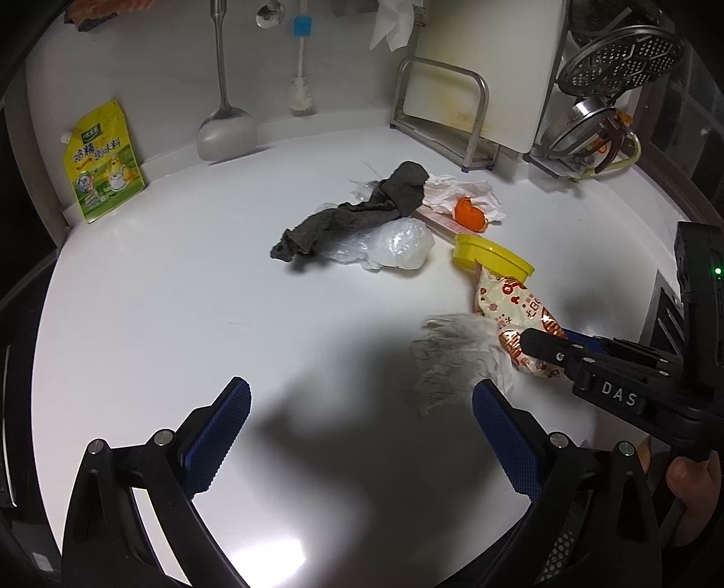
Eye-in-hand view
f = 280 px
What's the range from the camera to pixel [214, 101]?
A) 58cm
B) 30cm
B)
Is pixel [283, 424] in excess of 12cm from the lens?
A) Yes
B) No
A)
Give the depth of pixel [479, 442] relative to the camera.
A) 26cm
B) 16cm
B)
In this picture, how far from the camera is pixel [348, 384]?
A) 9cm
B) 18cm
C) 36cm
B)
How long would a straight line from pixel [283, 424] to pixel [214, 101] be?
A) 419cm
B) 46cm
C) 200cm
D) 95cm
B)
Distance from camera: which is greater, pixel [270, 193] or pixel [295, 317]?
A) pixel [270, 193]
B) pixel [295, 317]
A)
